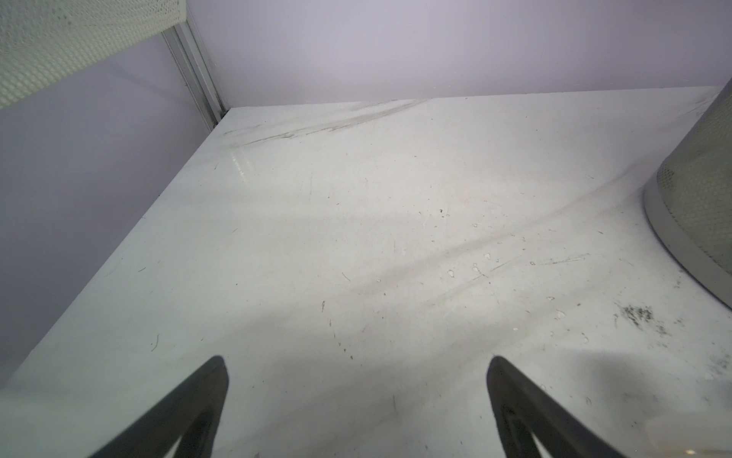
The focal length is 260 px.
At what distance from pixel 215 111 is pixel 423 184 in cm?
36.3

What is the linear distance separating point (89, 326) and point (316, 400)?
0.597ft

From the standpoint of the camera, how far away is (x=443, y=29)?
343 mm

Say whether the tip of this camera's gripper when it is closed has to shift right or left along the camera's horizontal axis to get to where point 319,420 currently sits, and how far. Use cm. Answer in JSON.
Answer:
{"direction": "left", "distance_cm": 2.1}

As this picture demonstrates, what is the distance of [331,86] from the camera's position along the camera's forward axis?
1.328 feet

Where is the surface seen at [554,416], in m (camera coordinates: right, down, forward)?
(0.051, 0.046, 0.066)

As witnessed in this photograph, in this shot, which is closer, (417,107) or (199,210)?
(199,210)

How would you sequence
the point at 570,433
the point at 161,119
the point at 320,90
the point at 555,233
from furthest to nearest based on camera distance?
the point at 320,90
the point at 161,119
the point at 555,233
the point at 570,433

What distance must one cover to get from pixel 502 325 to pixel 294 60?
410 millimetres

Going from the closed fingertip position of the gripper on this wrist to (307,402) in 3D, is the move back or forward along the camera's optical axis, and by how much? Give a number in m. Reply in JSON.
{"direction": "forward", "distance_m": 0.053}

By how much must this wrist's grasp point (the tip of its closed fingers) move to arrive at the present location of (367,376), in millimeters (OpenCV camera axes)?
(6, 33, 59)

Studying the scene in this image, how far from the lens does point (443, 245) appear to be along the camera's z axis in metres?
0.208

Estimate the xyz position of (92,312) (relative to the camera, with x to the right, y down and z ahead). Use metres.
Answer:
(-0.205, 0.063, 0.197)

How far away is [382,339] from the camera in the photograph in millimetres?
165

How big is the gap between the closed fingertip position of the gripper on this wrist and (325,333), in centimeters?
8.2

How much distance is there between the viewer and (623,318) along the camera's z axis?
0.161 metres

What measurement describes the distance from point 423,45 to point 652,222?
0.313m

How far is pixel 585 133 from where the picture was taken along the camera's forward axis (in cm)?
29.2

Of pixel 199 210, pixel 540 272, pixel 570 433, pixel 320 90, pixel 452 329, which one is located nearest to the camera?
pixel 570 433

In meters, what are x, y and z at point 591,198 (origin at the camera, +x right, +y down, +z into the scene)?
(0.207, -0.022, 0.228)

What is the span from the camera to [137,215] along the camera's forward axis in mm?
278

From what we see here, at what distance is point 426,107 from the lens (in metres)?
0.360

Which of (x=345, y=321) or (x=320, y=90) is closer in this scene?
(x=345, y=321)

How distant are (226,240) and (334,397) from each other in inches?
6.19

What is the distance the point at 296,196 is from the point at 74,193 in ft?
0.648

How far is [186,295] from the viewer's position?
0.655 ft

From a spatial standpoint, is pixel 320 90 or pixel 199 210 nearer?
pixel 199 210
